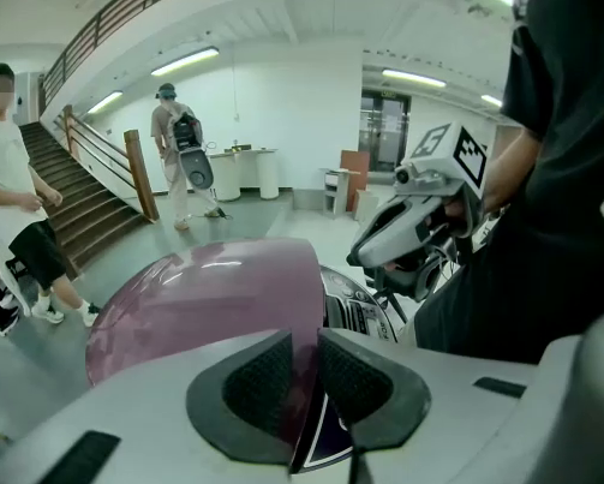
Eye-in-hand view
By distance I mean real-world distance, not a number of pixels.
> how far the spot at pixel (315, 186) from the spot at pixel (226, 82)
2.31 metres.
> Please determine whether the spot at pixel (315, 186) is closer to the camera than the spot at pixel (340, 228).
Nope.
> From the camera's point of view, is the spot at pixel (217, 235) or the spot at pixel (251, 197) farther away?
The spot at pixel (251, 197).
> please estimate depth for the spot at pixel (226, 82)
2.22 metres.
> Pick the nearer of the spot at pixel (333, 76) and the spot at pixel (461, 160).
The spot at pixel (461, 160).
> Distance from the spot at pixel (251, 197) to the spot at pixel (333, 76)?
2.28 metres.
